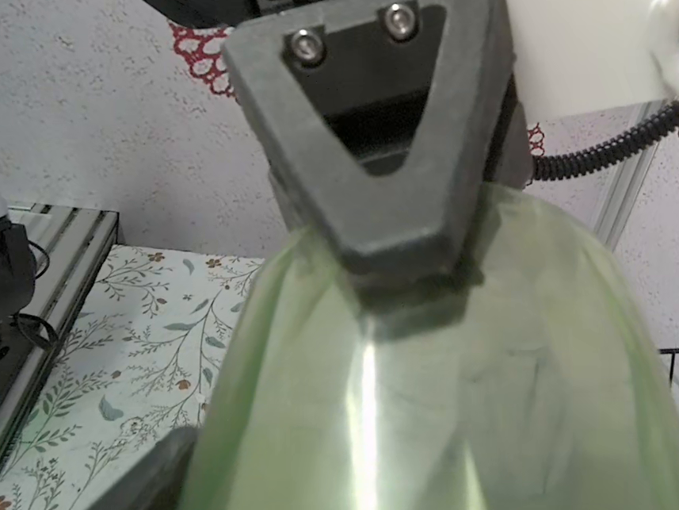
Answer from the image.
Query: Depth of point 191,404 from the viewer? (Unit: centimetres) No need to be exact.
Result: ~53 centimetres
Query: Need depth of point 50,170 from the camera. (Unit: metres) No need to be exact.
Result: ~0.72 metres
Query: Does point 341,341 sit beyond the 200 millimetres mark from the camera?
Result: no
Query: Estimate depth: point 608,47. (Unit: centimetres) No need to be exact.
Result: ~13 centimetres
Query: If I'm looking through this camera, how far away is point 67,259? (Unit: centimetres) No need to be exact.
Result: ~65 centimetres
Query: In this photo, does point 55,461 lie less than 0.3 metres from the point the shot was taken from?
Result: no
